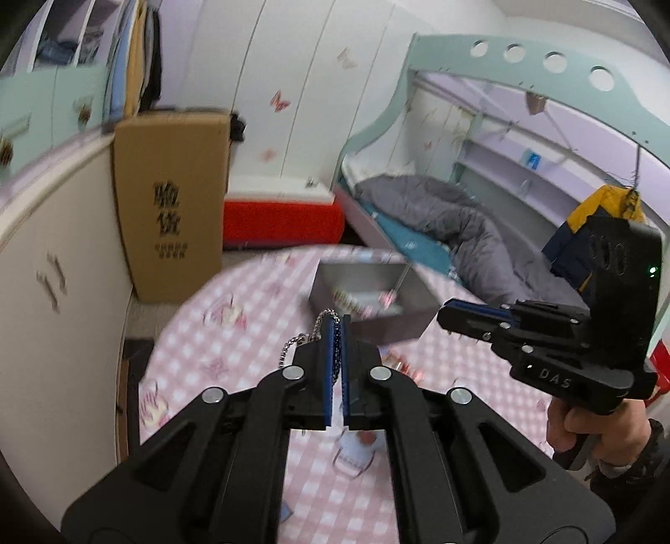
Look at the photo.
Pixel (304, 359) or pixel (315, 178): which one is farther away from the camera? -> pixel (315, 178)
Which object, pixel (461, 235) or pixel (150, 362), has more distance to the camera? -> pixel (461, 235)
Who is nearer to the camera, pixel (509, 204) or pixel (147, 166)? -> pixel (147, 166)
